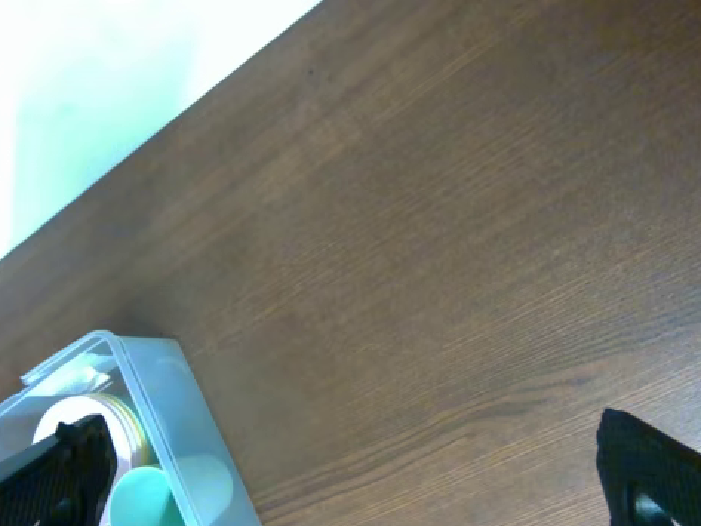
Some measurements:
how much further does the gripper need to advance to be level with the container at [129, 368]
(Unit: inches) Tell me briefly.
That'd be 10.0 inches.

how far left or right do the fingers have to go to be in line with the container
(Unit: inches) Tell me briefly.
For the container: 7.1 inches left.

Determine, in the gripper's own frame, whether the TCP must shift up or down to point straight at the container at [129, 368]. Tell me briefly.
Move the gripper down.

